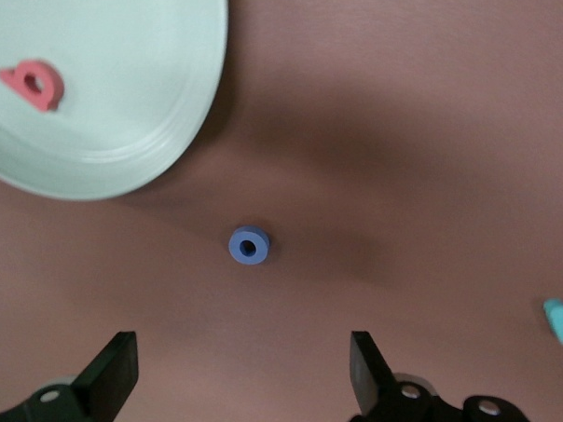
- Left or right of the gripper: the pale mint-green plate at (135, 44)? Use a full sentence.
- To center on the pale mint-green plate at (135, 44), the arm must translate left.
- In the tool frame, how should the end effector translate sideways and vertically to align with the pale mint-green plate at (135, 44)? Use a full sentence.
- The alignment correction needed for the pale mint-green plate at (135, 44) in the gripper's own frame is 58 mm to the left and 142 mm up.
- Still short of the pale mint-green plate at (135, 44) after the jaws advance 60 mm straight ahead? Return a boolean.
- False
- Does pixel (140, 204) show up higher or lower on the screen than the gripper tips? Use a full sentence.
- In the photo, pixel (140, 204) appears higher than the gripper tips.
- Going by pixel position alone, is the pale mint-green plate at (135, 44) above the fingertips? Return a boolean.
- True.
